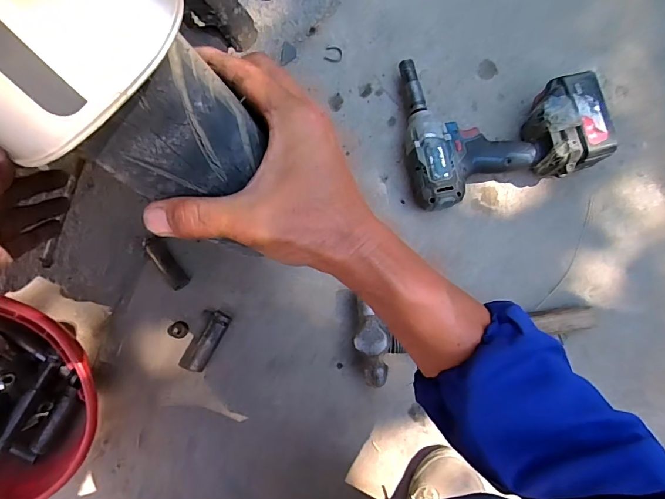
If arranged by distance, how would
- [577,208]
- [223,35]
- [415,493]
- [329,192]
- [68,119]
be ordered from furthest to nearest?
1. [577,208]
2. [415,493]
3. [223,35]
4. [329,192]
5. [68,119]

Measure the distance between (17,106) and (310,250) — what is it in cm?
14.5

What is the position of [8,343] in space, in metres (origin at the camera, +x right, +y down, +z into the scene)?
(-0.379, 0.110, 0.480)

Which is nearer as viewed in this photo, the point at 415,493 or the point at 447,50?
the point at 415,493

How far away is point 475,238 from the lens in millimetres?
549

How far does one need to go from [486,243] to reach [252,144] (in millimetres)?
407

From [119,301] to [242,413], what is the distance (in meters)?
0.222

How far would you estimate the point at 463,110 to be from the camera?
56.9cm

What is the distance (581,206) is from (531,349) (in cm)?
37.6

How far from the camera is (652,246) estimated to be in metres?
0.530

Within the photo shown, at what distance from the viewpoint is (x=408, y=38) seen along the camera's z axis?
0.581 m

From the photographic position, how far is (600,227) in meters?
0.540

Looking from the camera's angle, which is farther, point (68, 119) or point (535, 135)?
point (535, 135)

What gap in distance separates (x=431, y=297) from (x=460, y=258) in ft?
1.040

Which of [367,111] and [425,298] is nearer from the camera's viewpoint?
[425,298]

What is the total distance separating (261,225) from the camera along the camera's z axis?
0.709 ft

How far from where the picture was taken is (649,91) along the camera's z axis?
554 mm

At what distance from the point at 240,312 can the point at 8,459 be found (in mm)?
301

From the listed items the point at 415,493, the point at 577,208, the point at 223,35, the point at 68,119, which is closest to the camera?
the point at 68,119

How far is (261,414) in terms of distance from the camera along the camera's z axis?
52.9cm

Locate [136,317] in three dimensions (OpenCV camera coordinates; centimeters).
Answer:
(-26.4, 9.2, 55.1)

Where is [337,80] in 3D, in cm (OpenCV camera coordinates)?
(0.7, -23.8, 57.7)

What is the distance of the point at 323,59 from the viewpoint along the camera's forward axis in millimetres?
580
